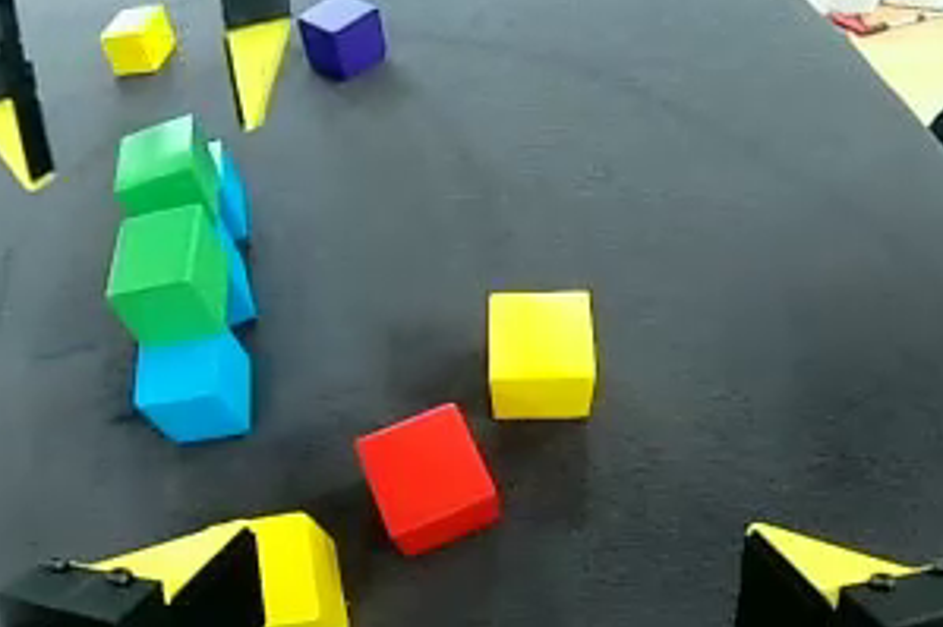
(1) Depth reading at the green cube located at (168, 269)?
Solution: Looks like 176 mm.
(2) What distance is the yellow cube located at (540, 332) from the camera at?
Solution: Approximately 194 mm.
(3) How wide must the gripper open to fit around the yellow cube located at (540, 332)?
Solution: I'd estimate 30 mm.
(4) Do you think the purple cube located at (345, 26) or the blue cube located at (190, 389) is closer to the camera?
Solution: The blue cube is closest.
